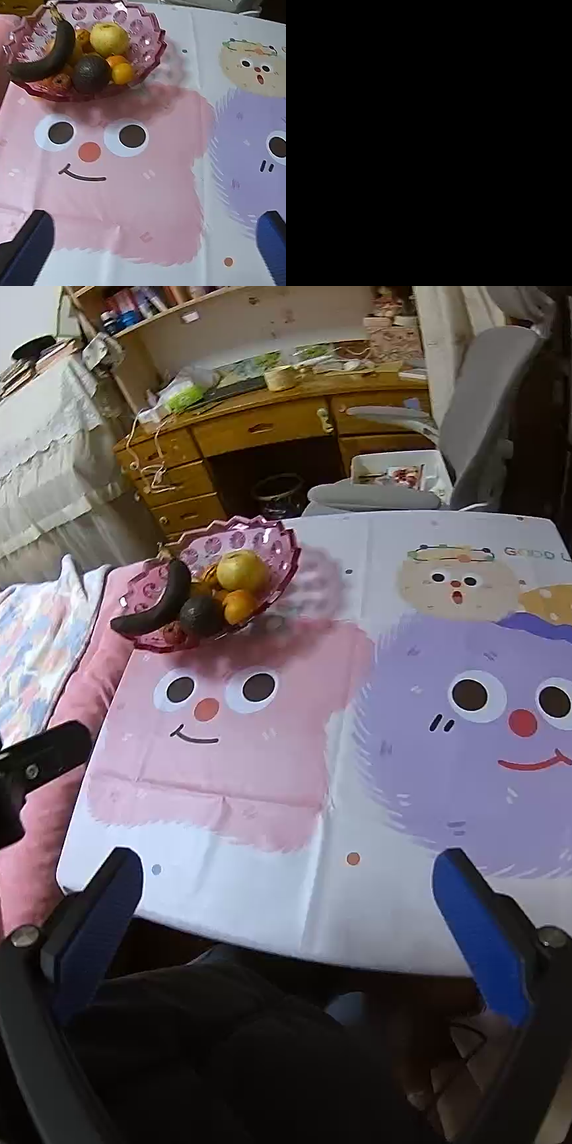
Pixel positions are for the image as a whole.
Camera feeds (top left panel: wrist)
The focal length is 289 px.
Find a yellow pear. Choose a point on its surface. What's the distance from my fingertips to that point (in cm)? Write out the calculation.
Where the fingertips would meet: pixel (151, 213), depth ≈ 13.1 cm
Yellow pear: pixel (108, 39), depth ≈ 46.5 cm
Forward = object depth − fingertip depth = 46.5 − 13.1 = 33.4 cm
Right of the fingertips ≈ -7.3 cm
Down from the fingertips ≈ -20.1 cm
Total distance = √(forward² + right² + down²) = √(33.4² + (-7.3)² + (-20.1)²) = 39.7 cm
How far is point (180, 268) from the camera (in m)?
0.352
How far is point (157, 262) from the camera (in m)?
0.354
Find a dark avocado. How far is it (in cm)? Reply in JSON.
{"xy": [90, 74], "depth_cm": 39.0}
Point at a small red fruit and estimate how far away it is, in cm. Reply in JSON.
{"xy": [61, 80], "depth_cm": 41.7}
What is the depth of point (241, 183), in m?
0.422
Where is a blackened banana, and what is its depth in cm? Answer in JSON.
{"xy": [50, 54], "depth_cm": 41.3}
